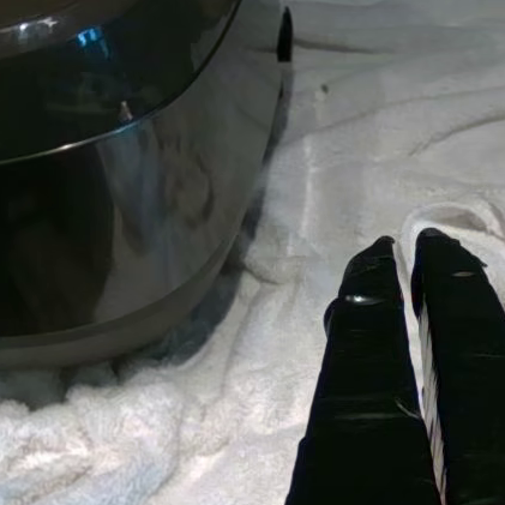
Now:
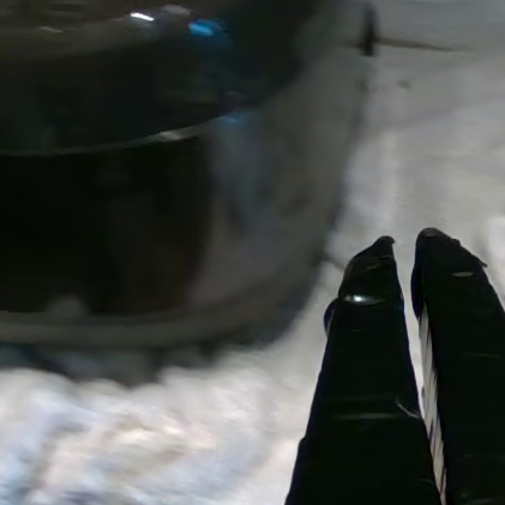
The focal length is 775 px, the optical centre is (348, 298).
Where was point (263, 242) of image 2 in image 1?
[163, 257]
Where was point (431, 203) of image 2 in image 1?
[350, 209]
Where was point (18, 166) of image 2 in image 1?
out of view
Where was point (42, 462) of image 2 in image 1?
out of view
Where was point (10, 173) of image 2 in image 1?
out of view
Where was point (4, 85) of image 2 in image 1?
out of view
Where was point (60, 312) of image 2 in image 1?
out of view
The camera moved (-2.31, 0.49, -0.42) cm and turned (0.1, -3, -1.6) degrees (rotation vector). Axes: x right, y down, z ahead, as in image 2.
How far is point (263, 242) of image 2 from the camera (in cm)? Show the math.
Same point in image 1: (163, 257)
Lens distortion: small
Corrected for the turn = (163, 257) rotated by (-0.1, 3, 1.6) degrees = (207, 254)
Shift in x = 207 - 263 = -56 px
Pixels from centre = 207 - 348 = -141 px
Depth = (focal length · move right - pixels from centre · move ahead) / shift = (775 · (-2.31) - (-141) · (-0.42)) / (-56) = (-1790.25 - 59.22) / (-56) = -1849.47 / (-56) = 33.0 cm
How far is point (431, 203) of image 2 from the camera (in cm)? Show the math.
Same point in image 1: (350, 209)
Lens distortion: small
Corrected for the turn = (350, 209) rotated by (-0.1, 3, 1.6) degrees = (393, 211)
Shift in x = 393 - 431 = -38 px
Pixels from centre = 393 - 348 = 45 px
Depth = (focal length · move right - pixels from centre · move ahead) / shift = (775 · (-2.31) - 45 · (-0.42)) / (-38) = (-1790.25 - (-18.9)) / (-38) = -1771.35 / (-38) = 46.6 cm
